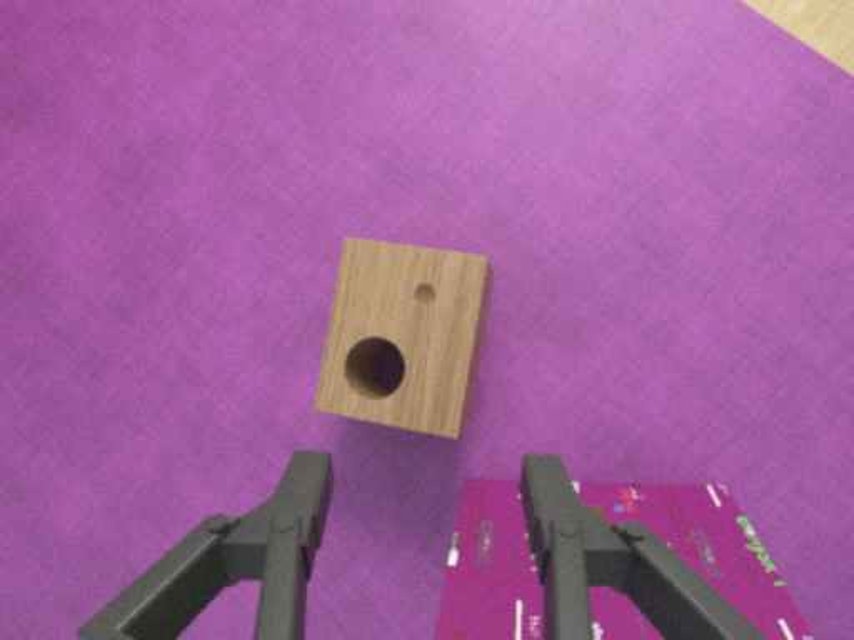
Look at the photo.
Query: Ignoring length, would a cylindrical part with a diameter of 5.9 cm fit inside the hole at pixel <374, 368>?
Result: no
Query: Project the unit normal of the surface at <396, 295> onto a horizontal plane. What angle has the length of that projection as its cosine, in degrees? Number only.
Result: 90
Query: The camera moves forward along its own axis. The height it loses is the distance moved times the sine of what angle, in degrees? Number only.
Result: 78
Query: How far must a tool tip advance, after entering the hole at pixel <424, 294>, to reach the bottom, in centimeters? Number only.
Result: 0.4
